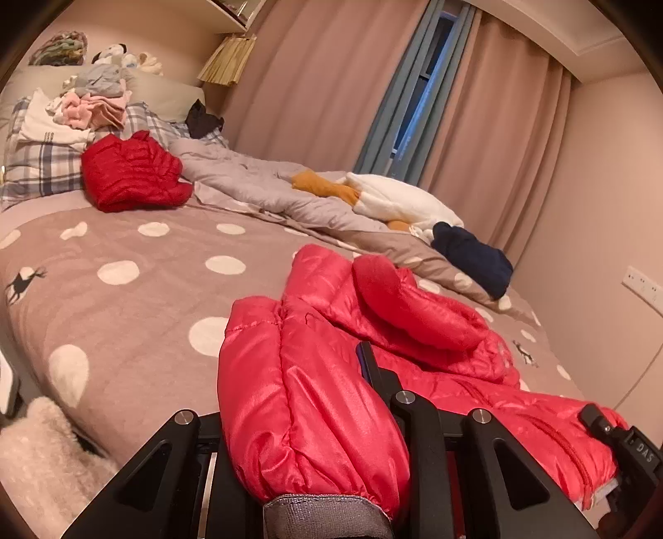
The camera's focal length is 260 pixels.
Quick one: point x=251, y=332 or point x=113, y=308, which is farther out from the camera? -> Point x=113, y=308
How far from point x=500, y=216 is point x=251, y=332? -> Approximately 1718 mm
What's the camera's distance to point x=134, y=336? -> Approximately 203 mm
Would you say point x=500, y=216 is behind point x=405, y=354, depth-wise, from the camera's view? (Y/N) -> Y
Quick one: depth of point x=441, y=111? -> Approximately 1141 mm
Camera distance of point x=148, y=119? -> Approximately 707 mm
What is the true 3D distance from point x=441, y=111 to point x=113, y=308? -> Approximately 1657 mm
